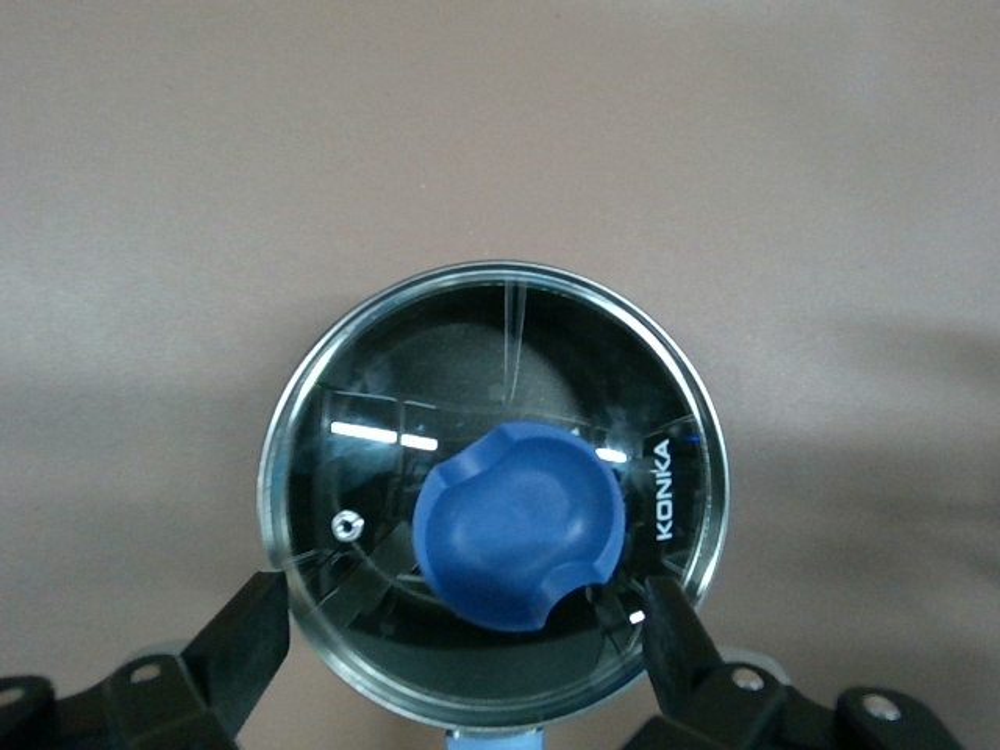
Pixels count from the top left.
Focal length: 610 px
Would a stick that only spans the distance from the camera to the lid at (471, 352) be long enough to touch the blue knob from the camera?
A. no
B. yes
B

If a waterline drawn on the image rose steadily from its bottom edge, which of the lid or the blue knob would it reach last?
A. the lid
B. the blue knob
A

Leaving out the nearer of the lid and the blue knob to the camera, is the lid the one left?
A. no
B. yes
B

